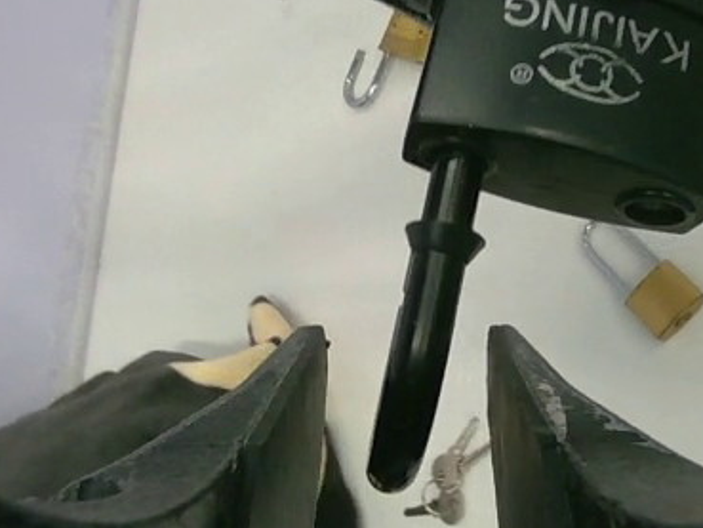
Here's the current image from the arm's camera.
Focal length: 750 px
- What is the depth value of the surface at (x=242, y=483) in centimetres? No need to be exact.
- 8 centimeters
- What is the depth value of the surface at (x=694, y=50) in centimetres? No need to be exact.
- 11 centimeters
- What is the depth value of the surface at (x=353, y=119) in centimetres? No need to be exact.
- 52 centimeters
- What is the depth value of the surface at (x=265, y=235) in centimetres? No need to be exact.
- 57 centimeters
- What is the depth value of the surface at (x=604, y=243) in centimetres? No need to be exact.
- 38 centimeters
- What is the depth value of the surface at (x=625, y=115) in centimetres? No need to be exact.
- 11 centimeters
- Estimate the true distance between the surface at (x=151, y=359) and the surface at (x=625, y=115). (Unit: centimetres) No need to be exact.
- 48 centimeters
